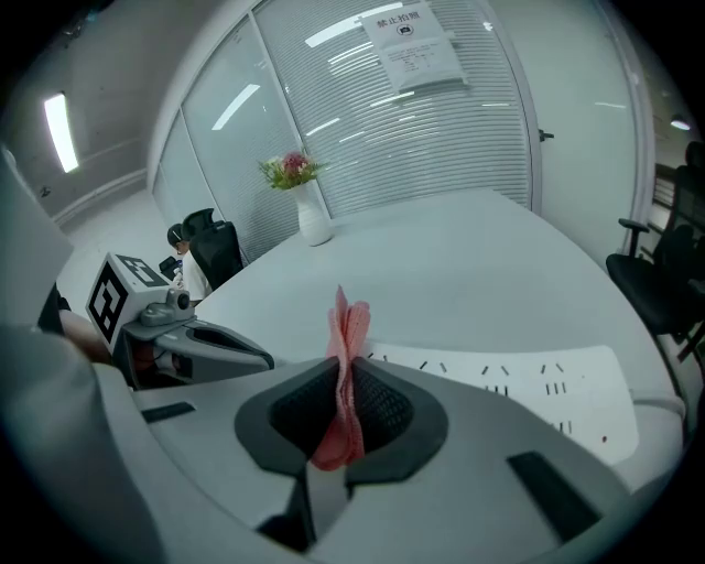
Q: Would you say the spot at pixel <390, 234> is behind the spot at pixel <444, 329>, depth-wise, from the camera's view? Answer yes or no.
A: Yes.
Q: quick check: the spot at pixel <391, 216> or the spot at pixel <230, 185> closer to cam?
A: The spot at pixel <391, 216>.
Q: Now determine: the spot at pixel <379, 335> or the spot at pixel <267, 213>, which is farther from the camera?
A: The spot at pixel <267, 213>.
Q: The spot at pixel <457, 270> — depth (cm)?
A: 22.3 cm.
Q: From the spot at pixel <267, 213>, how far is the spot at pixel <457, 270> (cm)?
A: 134.9 cm.
